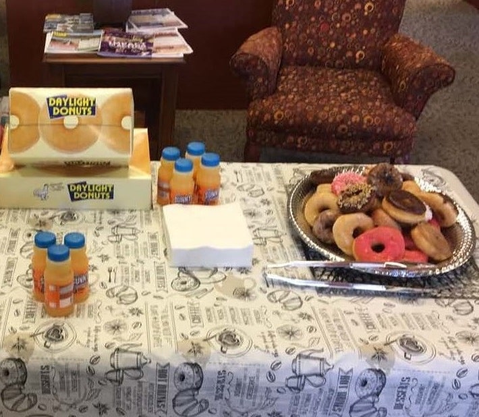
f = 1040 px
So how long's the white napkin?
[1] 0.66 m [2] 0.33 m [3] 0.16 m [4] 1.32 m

[3]

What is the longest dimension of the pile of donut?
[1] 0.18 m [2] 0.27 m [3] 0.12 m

[2]

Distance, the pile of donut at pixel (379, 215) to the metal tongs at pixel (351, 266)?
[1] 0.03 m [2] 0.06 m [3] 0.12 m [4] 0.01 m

[3]

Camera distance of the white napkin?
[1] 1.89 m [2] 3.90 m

[1]

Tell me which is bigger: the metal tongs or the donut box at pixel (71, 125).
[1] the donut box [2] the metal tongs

[2]

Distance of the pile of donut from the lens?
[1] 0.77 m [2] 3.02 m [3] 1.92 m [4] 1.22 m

[3]

